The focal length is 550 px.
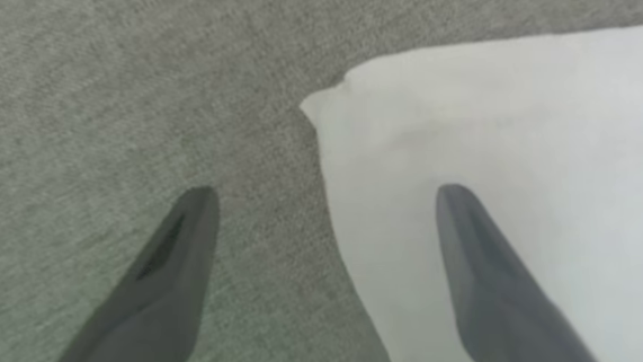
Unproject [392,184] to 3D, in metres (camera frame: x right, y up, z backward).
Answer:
(0.016, 0.000, -0.125)

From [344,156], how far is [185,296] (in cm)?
5.3

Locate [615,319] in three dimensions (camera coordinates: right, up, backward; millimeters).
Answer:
(67, -32, -124)

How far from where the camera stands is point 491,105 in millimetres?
124

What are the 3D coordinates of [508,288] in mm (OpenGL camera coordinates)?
(28, -16, -81)

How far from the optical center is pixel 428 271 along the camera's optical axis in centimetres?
12.5

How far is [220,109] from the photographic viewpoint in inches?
4.98

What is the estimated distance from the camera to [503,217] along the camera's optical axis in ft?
0.407

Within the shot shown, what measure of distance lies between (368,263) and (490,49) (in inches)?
2.22

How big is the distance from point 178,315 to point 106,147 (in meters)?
0.058

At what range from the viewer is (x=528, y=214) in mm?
124

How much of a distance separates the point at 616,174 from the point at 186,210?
9.5 centimetres

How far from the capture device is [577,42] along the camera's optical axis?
0.124m

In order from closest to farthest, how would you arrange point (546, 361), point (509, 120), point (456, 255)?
point (546, 361) → point (456, 255) → point (509, 120)

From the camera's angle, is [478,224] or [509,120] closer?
[478,224]

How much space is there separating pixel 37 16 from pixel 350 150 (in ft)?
0.259

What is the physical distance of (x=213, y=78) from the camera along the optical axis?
0.127 metres

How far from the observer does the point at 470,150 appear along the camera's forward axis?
12.4 cm

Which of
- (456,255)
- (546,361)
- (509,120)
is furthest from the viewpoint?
(509,120)

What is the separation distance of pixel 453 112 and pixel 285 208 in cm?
4.4

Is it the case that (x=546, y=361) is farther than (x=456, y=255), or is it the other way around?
(x=456, y=255)

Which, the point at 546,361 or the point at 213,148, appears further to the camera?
the point at 213,148

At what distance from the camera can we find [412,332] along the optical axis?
0.125m
